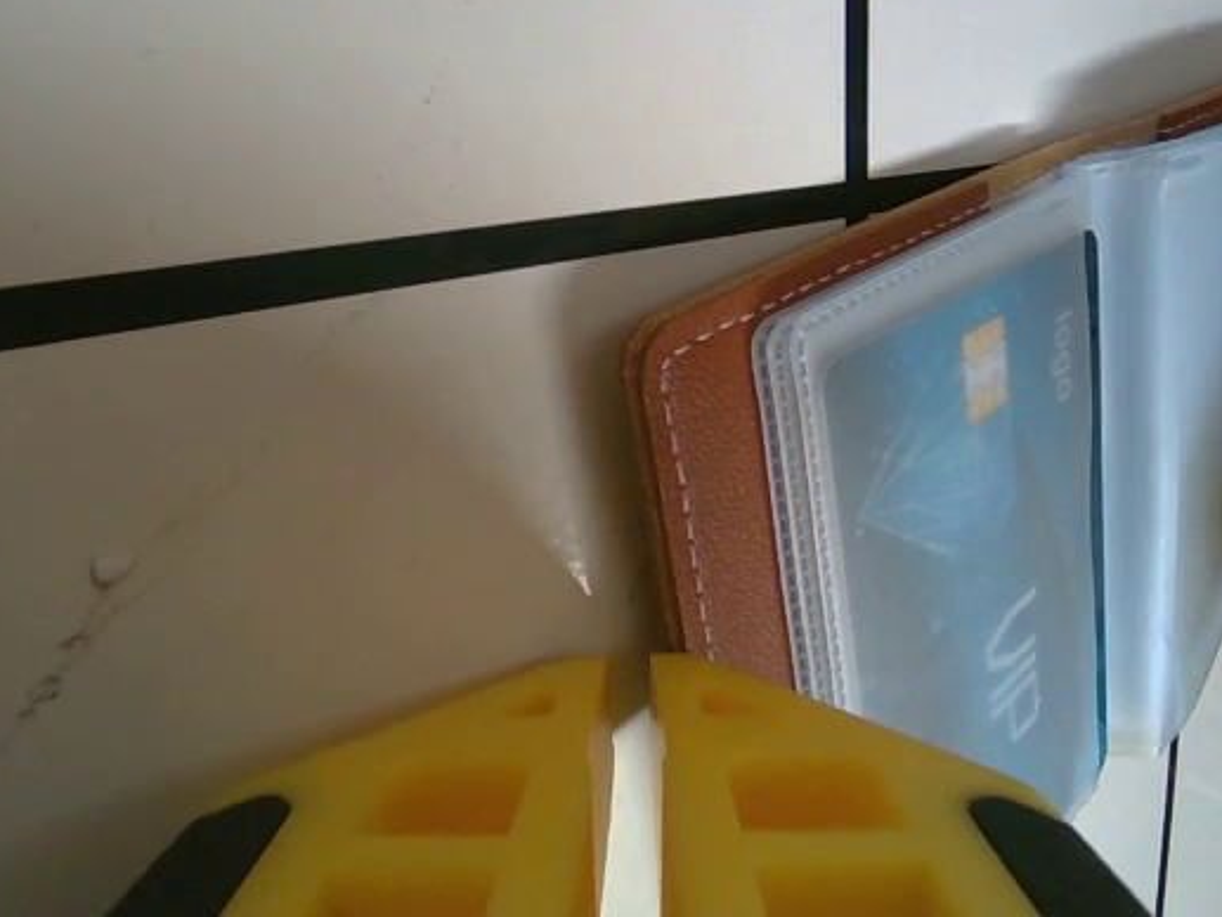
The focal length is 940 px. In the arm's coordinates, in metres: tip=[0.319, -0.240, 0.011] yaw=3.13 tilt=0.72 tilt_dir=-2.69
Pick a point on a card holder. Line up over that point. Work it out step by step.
Card holder: pixel (691, 367)
Going straight down, the gripper lands at: (616, 688)
Offset right in the picture ~ 0.001 m
Offset up in the picture ~ 0.034 m
Picture right, in the arm's axes = (cos(yaw), sin(yaw)) = (cos(3.13), sin(3.13)) = (-1.000, 0.012)
Picture up, in the arm's axes = (-sin(yaw), cos(yaw)) = (-0.012, -1.000)
Move = offset right * picture right + offset up * picture up = 0.001 * (-1.000, 0.012) + 0.034 * (-0.012, -1.000) = (-0.001, -0.034) m
Goal = tip + move = (0.319, -0.240) + (-0.001, -0.034) = (0.318, -0.274) m
Distance to move = sqrt((-0.001)**2 + (-0.034)**2) = 0.034 m
Already lined up (within 0.02 m)? 0.034 >= 0.02, so no
